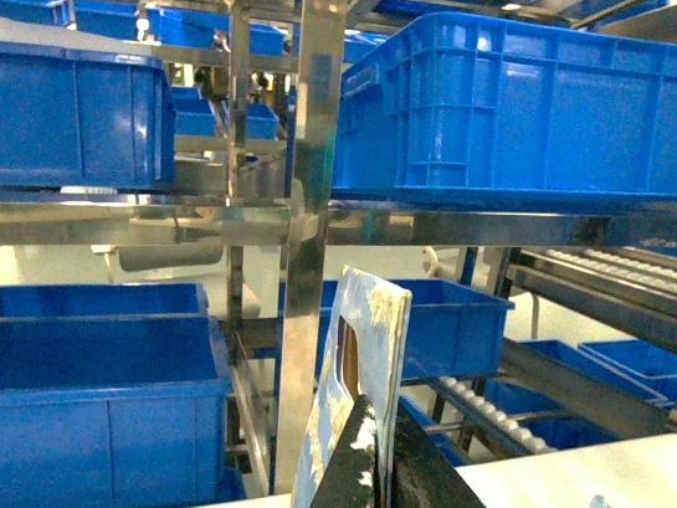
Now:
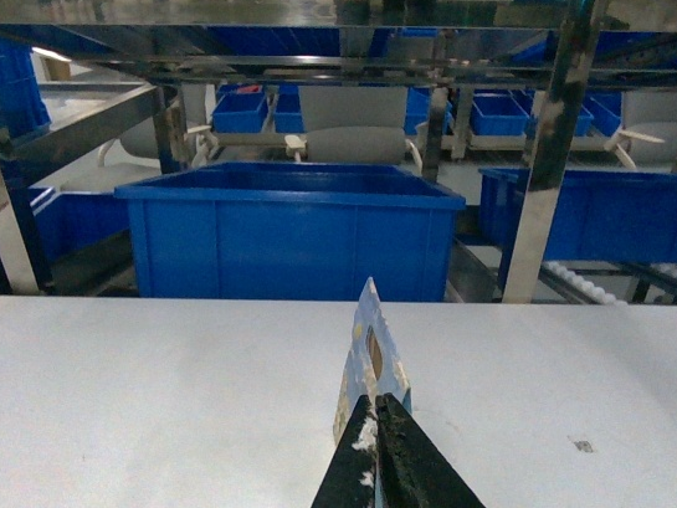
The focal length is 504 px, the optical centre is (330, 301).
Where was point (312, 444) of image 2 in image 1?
out of view
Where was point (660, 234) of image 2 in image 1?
[445, 350]
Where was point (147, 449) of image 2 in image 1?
out of view
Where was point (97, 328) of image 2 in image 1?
out of view
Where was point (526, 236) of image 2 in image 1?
[289, 427]
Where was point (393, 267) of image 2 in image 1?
[158, 460]
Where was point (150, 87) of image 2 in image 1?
out of view
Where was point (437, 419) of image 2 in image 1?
out of view
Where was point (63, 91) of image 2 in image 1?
out of view
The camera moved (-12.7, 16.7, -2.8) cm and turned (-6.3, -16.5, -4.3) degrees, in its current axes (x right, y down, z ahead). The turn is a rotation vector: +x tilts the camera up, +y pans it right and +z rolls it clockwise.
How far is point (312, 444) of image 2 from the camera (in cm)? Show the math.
Match in image 1: out of view, so can't triangulate
Depth by eye ~ 45.1 cm
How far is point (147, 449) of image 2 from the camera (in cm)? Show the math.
Match in image 1: out of view, so can't triangulate
Depth by eye ~ 44.0 cm
